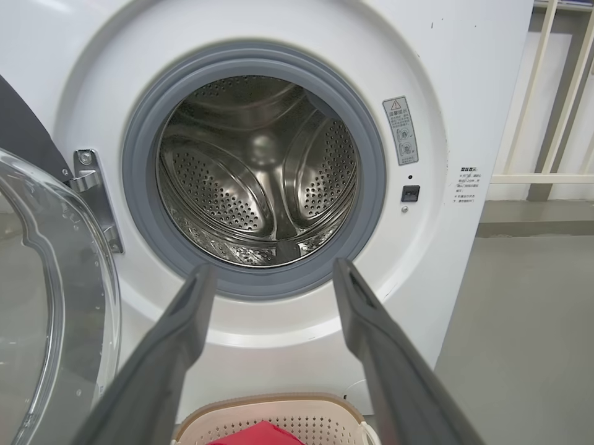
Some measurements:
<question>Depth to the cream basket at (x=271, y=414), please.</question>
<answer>From where the picture was taken, the cream basket at (x=271, y=414) is about 463 millimetres away.</answer>
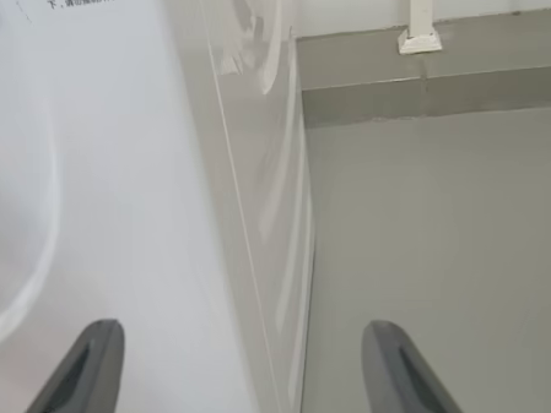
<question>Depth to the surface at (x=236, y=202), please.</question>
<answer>From where the picture was taken, the surface at (x=236, y=202) is about 314 millimetres away.</answer>
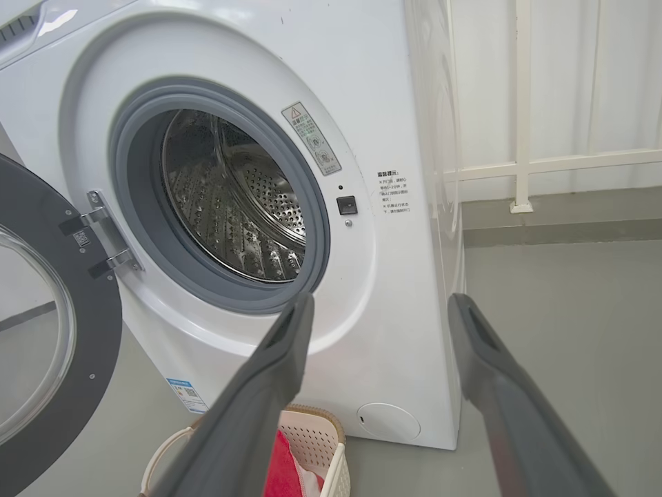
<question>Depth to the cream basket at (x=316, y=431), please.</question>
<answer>From where the picture was taken, the cream basket at (x=316, y=431) is about 530 millimetres away.</answer>
